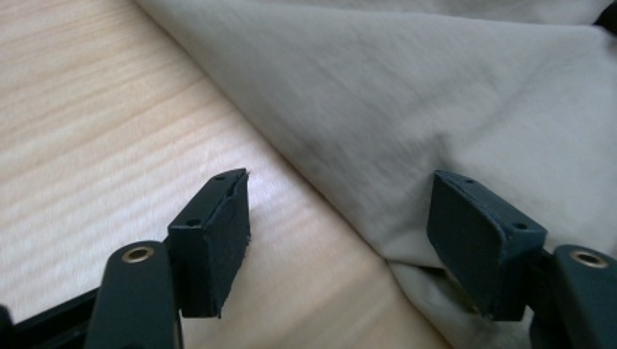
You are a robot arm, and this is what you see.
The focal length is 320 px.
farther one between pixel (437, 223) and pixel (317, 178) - pixel (317, 178)
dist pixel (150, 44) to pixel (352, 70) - 0.09 metres
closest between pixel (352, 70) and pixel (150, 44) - pixel (352, 70)
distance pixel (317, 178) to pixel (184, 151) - 0.05 metres
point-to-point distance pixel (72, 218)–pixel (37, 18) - 0.10 metres
